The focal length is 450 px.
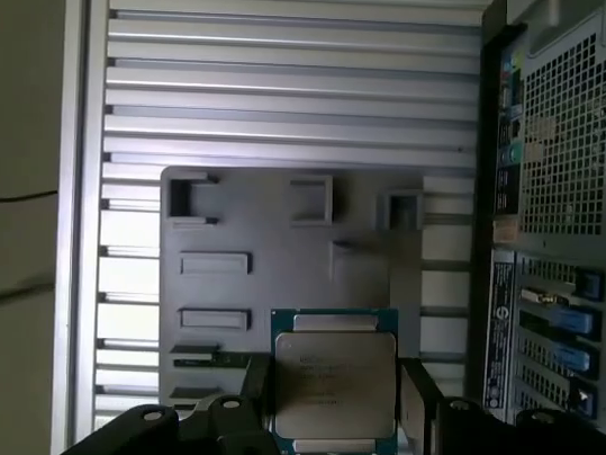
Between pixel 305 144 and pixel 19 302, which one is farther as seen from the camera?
pixel 19 302

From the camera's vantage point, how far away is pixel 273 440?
91mm

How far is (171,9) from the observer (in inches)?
14.69

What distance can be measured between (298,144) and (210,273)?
0.129 m

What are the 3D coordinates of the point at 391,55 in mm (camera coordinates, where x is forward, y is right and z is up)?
(374, 74, 144)

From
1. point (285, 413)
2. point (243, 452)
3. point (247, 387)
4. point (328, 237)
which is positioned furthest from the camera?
point (328, 237)

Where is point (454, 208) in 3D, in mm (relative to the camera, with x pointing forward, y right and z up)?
(376, 128, 16)

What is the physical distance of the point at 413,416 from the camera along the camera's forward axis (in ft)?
0.453

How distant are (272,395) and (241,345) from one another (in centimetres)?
22.4

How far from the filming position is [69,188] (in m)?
0.372

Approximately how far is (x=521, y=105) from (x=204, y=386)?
0.329 metres

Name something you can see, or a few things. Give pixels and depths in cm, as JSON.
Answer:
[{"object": "cpu", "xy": [334, 392], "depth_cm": 15.4}, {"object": "table", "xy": [279, 72], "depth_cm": 37.4}, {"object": "fixture plate", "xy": [268, 242], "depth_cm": 36.8}]

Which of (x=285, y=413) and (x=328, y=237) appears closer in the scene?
(x=285, y=413)

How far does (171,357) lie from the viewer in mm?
345

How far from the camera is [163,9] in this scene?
1.224 feet

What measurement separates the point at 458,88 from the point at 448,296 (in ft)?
0.576

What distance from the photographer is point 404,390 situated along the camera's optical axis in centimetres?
15.1

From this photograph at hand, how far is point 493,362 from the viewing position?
0.356m
